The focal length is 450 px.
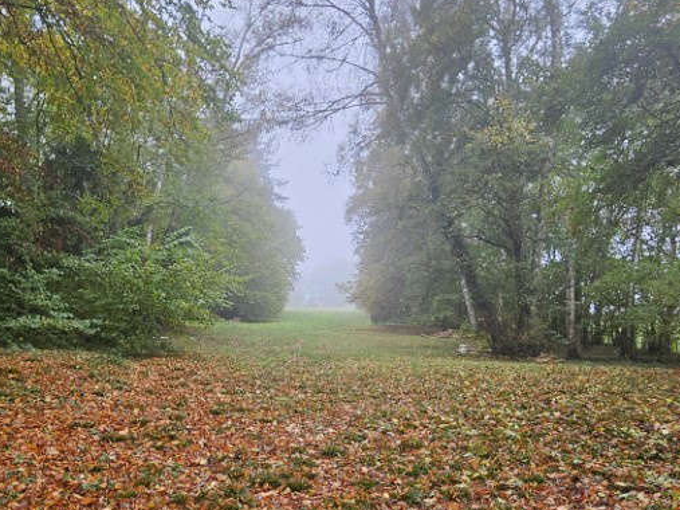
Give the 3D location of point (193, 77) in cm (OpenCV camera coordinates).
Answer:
(-238, -274, 732)

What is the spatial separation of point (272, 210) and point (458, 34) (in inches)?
725

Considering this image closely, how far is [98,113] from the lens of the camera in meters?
6.56

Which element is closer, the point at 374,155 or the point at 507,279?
the point at 507,279

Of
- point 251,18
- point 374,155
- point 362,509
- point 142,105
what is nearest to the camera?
point 362,509

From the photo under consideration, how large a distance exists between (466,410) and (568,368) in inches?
193

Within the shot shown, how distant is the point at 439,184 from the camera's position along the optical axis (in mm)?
14749

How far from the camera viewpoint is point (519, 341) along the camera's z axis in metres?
13.8

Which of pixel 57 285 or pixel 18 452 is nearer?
pixel 18 452

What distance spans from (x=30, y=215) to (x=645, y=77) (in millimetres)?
11724

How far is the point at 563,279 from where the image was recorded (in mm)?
14687

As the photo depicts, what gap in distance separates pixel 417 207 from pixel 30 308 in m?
11.3

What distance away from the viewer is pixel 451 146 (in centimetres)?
1628

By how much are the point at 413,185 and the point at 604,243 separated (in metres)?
7.49

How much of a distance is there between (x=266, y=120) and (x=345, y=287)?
14.7 m

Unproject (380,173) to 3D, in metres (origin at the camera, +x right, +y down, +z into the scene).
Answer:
(1.98, -4.18, 25.73)

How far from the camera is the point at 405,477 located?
14.1 ft

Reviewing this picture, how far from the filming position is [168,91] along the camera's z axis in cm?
687

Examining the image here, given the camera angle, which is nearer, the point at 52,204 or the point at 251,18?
the point at 52,204

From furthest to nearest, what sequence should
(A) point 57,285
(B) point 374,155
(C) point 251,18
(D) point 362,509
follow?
1. (B) point 374,155
2. (C) point 251,18
3. (A) point 57,285
4. (D) point 362,509

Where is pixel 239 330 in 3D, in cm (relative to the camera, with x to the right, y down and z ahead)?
(-420, 321, 1776)

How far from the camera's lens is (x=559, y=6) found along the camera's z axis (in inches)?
594

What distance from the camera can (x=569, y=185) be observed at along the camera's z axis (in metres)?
11.1
